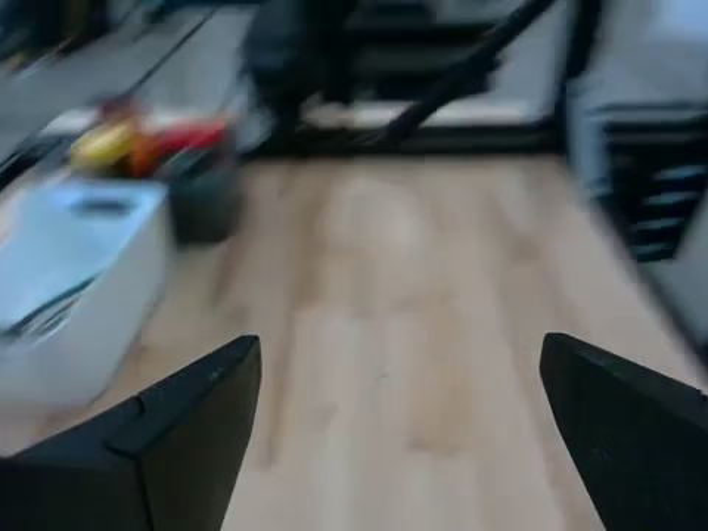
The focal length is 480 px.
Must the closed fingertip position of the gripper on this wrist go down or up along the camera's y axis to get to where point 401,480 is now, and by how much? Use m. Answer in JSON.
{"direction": "down", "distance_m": 0.119}

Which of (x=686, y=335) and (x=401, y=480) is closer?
(x=401, y=480)

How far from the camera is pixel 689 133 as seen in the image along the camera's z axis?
0.629m

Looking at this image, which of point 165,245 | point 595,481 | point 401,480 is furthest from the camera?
point 165,245

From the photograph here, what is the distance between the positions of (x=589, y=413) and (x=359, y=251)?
1.338 ft

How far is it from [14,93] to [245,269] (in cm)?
388.9

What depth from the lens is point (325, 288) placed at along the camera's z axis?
1.478 feet

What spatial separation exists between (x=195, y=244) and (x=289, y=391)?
0.217 metres

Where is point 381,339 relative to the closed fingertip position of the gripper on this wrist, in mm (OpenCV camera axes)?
(12, 42, 290)

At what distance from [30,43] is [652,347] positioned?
5.033 m

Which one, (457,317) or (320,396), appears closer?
(320,396)

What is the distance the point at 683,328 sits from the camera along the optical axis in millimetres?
394

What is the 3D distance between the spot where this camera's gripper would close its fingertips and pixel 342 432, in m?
0.245

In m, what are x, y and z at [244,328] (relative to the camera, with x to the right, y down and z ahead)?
(-0.095, 0.054, 0.415)

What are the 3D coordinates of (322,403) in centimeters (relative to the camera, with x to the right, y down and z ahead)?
(-2.3, 10.2, 35.3)

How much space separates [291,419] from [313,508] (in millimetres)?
66

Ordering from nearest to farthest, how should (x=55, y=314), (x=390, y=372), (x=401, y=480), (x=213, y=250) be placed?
(x=401, y=480), (x=390, y=372), (x=55, y=314), (x=213, y=250)

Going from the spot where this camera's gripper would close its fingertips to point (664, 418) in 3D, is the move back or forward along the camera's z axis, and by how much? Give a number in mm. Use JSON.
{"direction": "back", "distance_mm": 41}

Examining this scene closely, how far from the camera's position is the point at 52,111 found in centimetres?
312.4

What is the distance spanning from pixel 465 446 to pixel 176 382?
28.4 centimetres

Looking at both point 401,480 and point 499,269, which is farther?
point 499,269

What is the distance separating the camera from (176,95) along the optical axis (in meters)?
3.053

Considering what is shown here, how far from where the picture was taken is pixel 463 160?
0.637 metres

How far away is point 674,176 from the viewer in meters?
0.641

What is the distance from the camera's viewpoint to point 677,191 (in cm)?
65.4

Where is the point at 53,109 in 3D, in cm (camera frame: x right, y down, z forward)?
(-197.7, -102.4, 314.6)

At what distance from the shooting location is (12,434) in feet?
1.114
